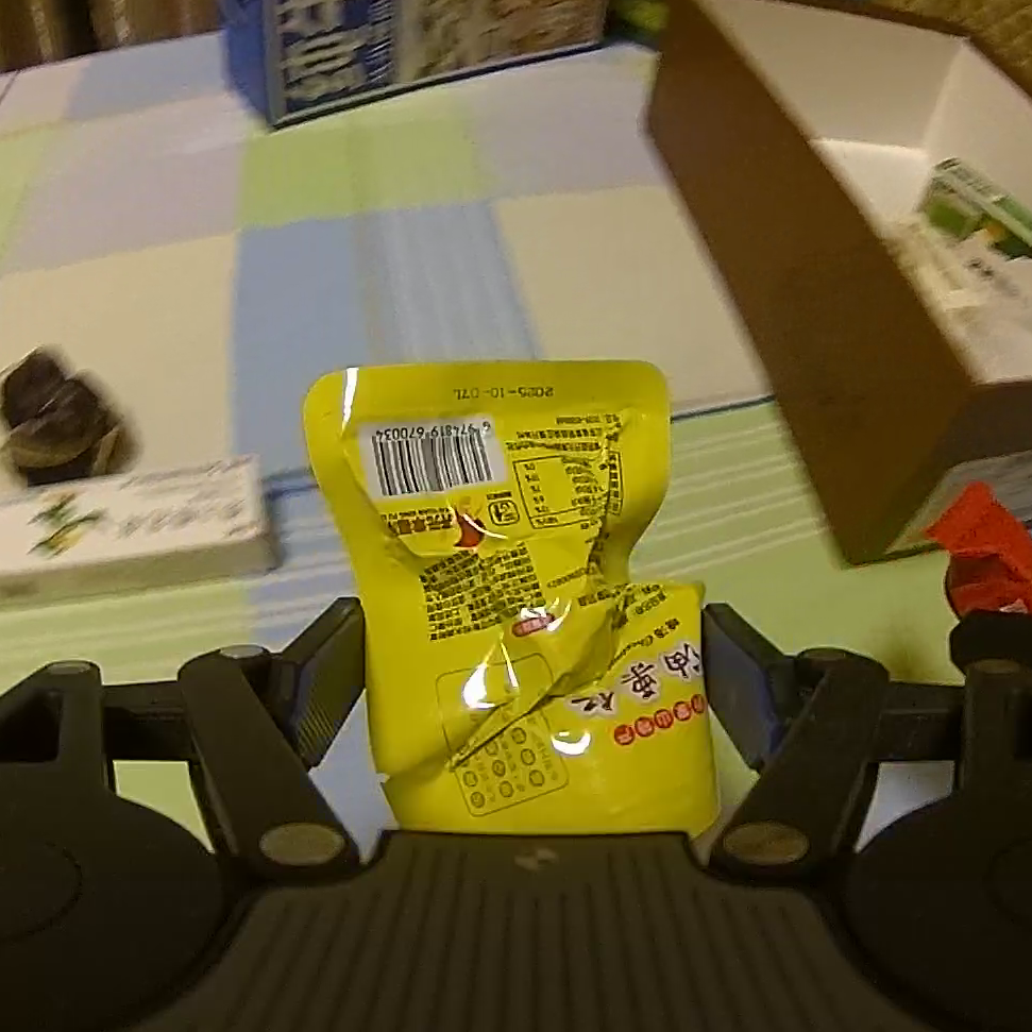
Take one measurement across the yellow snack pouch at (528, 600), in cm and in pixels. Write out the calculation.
Real size ≈ 6.5 cm
Edges: (364, 611), (702, 589)
Size in the image = √((702 - 364)² + (611 - 589)²) = 339 px
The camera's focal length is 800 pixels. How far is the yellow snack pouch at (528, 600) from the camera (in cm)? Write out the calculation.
Depth = focal length × real size / size in the image = 800 × 6.5 / 339 = 15.3 cm
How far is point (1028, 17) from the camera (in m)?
0.68
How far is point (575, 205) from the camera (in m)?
0.45
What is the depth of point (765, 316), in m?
0.37
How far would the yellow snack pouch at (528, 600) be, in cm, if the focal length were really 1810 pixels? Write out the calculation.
Depth = focal length × real size / size in the image = 1810 × 6.5 / 339 = 34.7 cm
